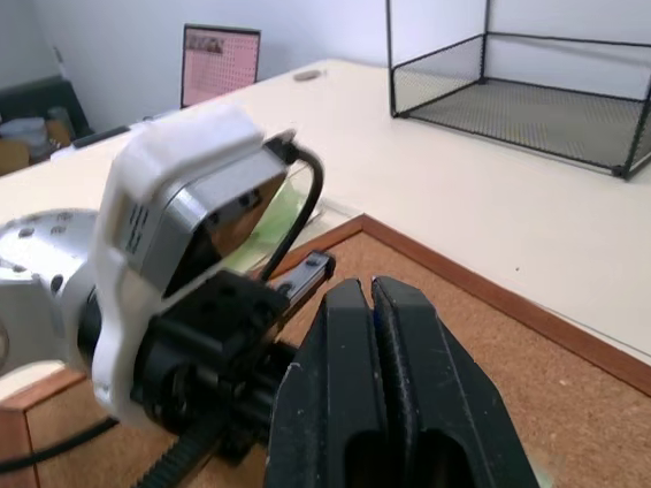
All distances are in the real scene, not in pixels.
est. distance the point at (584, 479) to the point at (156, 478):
7 inches.
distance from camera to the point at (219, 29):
39 inches.
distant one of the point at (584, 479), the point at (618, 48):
The point at (618, 48).
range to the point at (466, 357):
3 inches.
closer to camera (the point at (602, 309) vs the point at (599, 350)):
The point at (599, 350).
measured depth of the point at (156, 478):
5 inches.
